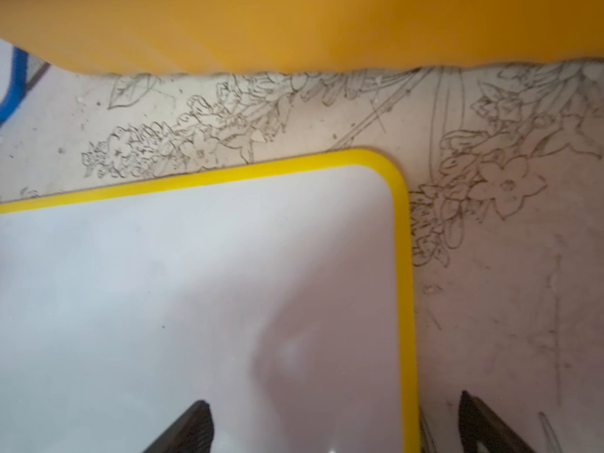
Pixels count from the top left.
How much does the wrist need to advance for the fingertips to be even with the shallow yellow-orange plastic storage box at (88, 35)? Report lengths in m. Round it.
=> Approx. 0.07 meters.
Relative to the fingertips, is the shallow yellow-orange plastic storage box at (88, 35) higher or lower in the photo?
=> The shallow yellow-orange plastic storage box at (88, 35) is higher in the photo.
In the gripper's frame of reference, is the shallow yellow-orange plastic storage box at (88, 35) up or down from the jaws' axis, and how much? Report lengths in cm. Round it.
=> Move 11 centimeters up.
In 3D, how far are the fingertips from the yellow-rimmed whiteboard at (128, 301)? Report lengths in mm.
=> 117 millimeters.
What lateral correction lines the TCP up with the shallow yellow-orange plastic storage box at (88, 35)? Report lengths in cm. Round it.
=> About 10 centimeters left.
